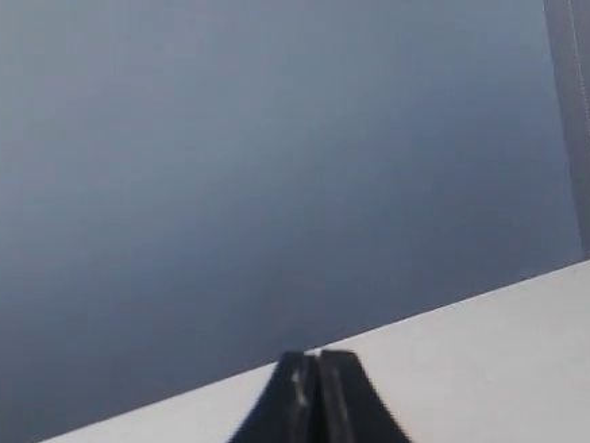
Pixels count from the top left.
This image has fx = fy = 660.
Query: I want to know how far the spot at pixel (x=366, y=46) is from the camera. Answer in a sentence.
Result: The camera sees the spot at pixel (x=366, y=46) at a depth of 90.7 cm.
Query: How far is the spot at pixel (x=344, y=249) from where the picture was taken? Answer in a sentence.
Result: The spot at pixel (x=344, y=249) lies at roughly 99.0 cm from the camera.
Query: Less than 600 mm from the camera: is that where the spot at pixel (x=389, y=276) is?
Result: no
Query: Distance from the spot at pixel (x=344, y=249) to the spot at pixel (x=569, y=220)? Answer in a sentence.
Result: distance from the spot at pixel (x=569, y=220) to the spot at pixel (x=344, y=249) is roughly 35.4 cm
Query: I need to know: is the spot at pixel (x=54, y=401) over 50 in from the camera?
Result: no
